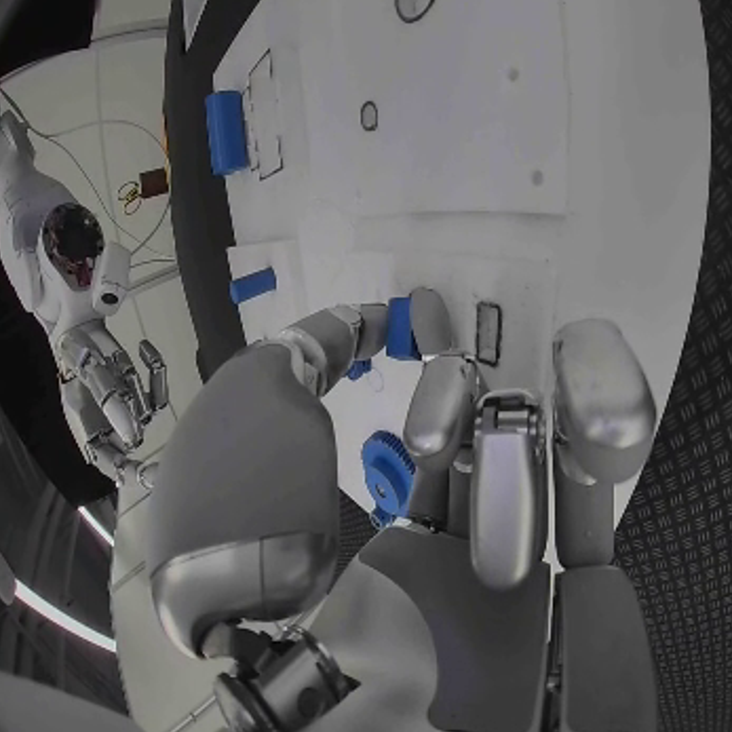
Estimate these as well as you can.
> Compare the spot at <406, 127> with the gear near <389, 475>: which one is closer to the camera?
the spot at <406, 127>
> Please compare the spot at <235, 218> and the spot at <336, 100> and say which is nearer to the camera.
the spot at <336, 100>
> Estimate the distance from the camera to the spot at <614, 136>. A rough figure will do. Write numbers in words.
six centimetres
> Which is further into the scene, the spot at <159, 294> or the spot at <458, 209>?
the spot at <159, 294>
> Could you estimate how far the spot at <454, 233> is from the camera? A rough figure will do. Write numbers in words.
eleven centimetres
> Measure how far the gear near <389, 475> and the spot at <406, 127> are from each other. A rough figure will do. Write numbers in words.
fifteen centimetres
> Based on this photo, what's the distance between the spot at <454, 233> and the spot at <159, 294>? A rough figure will do. Write numbers in words.
one hundred sixty centimetres
